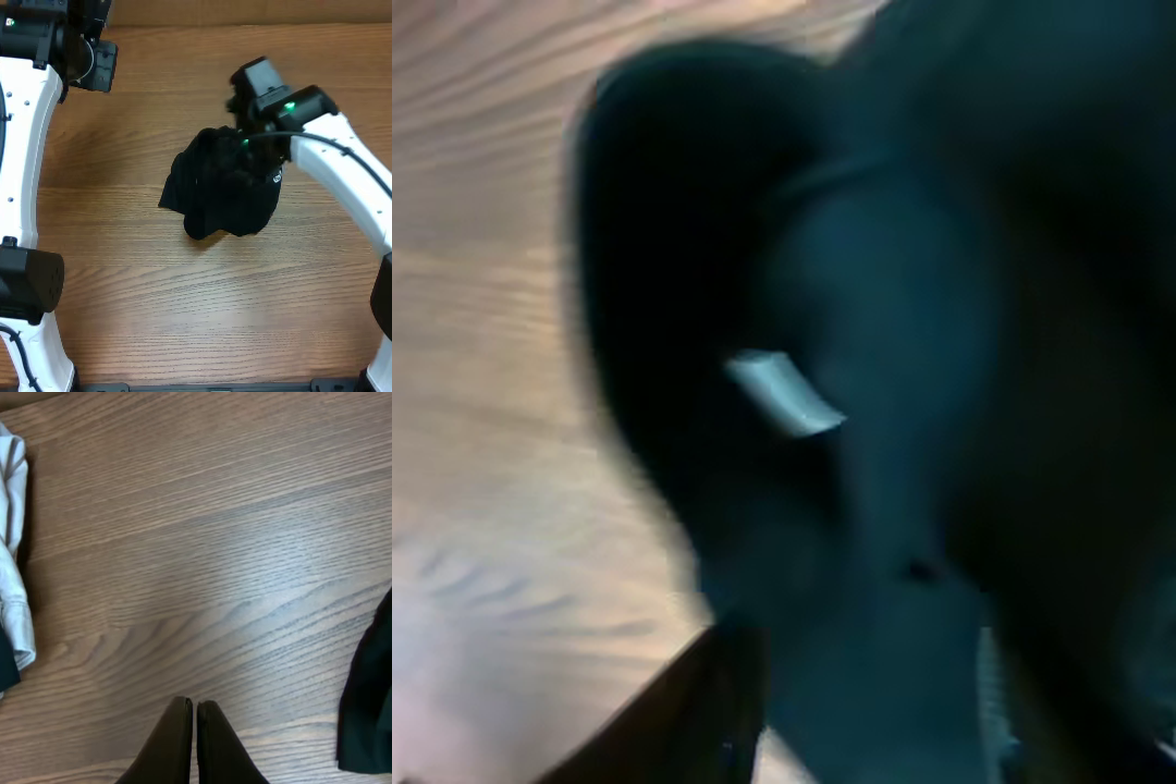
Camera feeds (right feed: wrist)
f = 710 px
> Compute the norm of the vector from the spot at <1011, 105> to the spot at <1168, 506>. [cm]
11 cm
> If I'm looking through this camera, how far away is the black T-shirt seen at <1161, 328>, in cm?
17 cm
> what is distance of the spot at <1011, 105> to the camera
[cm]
18 cm
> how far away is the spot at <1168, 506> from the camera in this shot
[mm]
180 mm
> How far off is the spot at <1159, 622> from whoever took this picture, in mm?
184 mm
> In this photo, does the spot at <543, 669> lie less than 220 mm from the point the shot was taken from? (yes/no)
No
